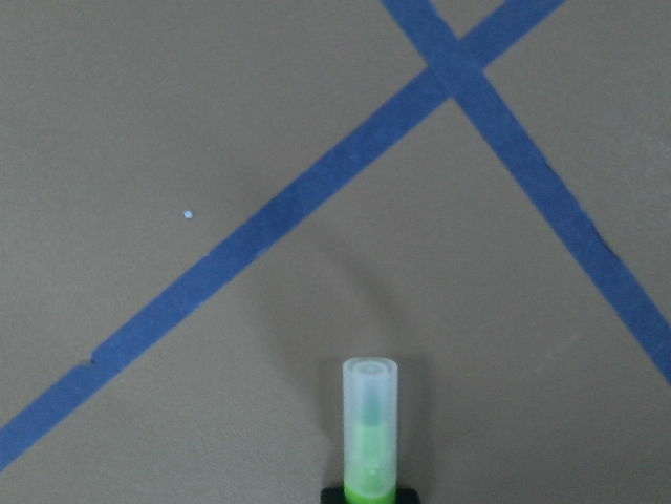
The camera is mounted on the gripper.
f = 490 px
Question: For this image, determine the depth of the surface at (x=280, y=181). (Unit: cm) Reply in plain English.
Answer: Somewhere near 13.8 cm.

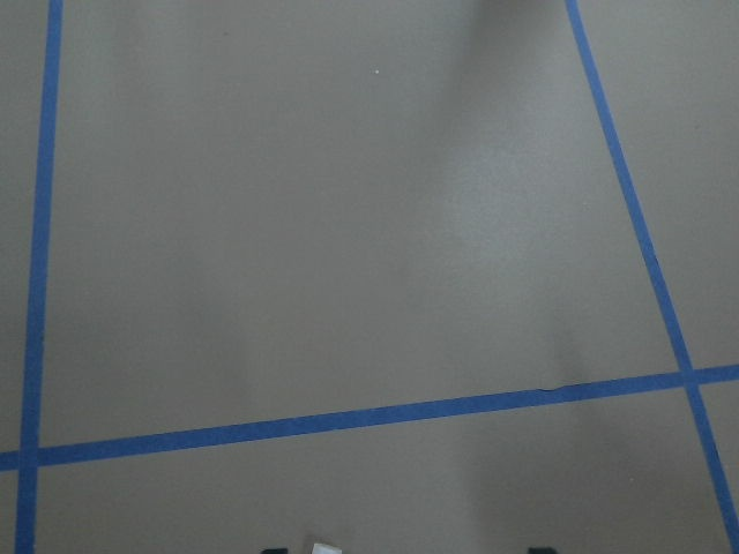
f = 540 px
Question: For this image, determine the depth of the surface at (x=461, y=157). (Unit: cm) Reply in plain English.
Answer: Somewhere near 38.5 cm.

